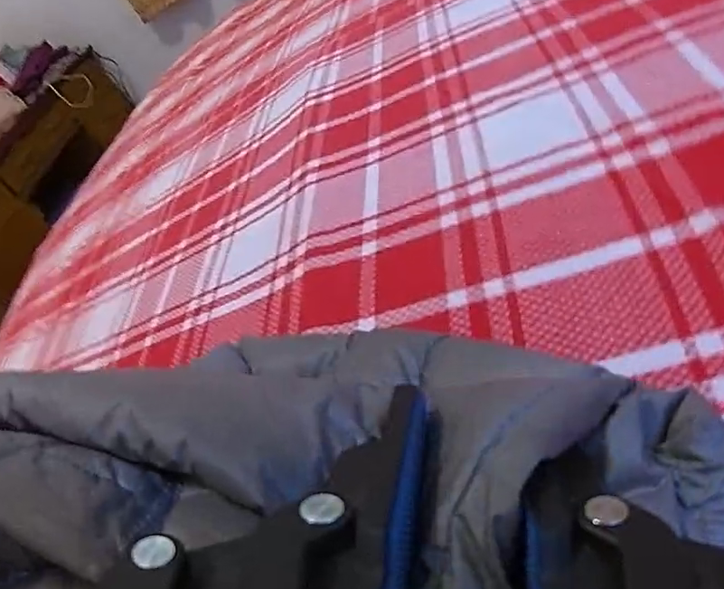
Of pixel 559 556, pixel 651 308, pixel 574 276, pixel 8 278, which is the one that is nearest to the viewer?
pixel 559 556

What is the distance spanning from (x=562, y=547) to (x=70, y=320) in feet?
1.523

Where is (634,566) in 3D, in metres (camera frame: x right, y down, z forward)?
(0.035, 0.038, 0.062)

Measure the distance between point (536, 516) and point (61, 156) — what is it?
2416 millimetres

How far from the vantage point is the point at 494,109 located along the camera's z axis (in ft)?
0.830

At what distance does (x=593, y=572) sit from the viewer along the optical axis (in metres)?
0.069

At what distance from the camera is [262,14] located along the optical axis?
875 mm

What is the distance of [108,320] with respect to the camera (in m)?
0.385

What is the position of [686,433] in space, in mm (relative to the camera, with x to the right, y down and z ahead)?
(69, 32, 102)

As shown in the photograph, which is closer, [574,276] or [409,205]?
[574,276]

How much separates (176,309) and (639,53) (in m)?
0.289

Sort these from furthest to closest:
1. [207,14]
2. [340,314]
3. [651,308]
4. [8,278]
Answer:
1. [207,14]
2. [8,278]
3. [340,314]
4. [651,308]

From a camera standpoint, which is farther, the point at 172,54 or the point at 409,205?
the point at 172,54

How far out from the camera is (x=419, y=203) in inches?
9.51

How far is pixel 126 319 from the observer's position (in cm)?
36.3

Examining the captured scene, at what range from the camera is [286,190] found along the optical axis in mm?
327

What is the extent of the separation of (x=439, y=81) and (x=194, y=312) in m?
0.194

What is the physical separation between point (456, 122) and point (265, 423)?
18.7cm

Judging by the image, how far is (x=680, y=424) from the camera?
0.105 m

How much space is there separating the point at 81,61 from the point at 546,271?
97.24 inches

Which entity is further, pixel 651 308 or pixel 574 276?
pixel 574 276

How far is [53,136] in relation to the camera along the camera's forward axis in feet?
6.092

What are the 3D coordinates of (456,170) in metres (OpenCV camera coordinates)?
(0.042, -0.055, 0.240)
